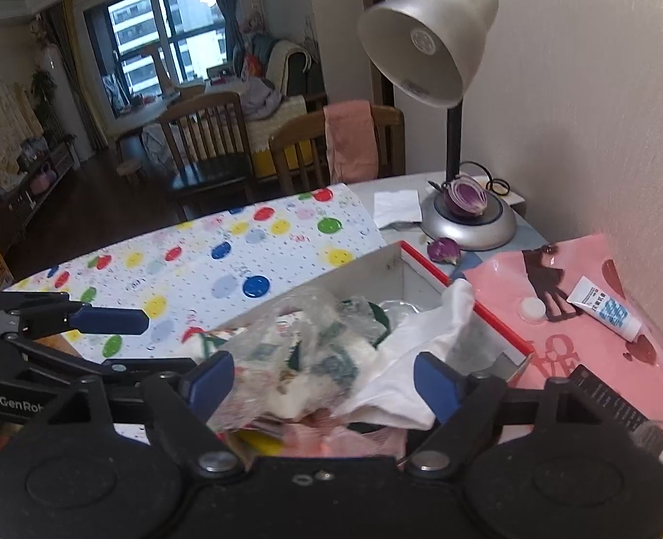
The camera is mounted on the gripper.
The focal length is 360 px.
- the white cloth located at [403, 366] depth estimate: 24.5 centimeters.
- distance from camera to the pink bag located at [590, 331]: 38.4 centimeters.
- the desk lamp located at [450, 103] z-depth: 35.2 centimeters.
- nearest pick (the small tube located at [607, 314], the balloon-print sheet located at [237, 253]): The small tube.
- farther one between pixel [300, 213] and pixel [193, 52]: Pixel [193, 52].
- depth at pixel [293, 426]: 26.4 centimeters.
